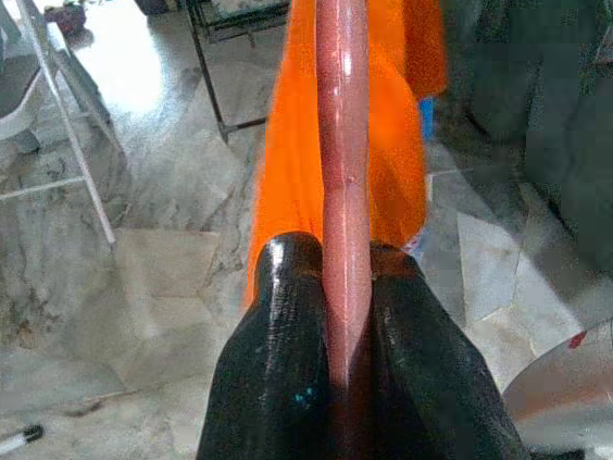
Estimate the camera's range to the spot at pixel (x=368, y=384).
approximately 6.6 centimeters
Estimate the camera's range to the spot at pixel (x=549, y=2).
approximately 89.4 centimeters
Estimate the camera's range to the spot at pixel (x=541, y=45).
approximately 95.0 centimeters
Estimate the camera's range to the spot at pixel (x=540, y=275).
approximately 98.4 centimeters
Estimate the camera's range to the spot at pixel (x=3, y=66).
approximately 109.8 centimeters
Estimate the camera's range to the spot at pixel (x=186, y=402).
approximately 87.9 centimeters
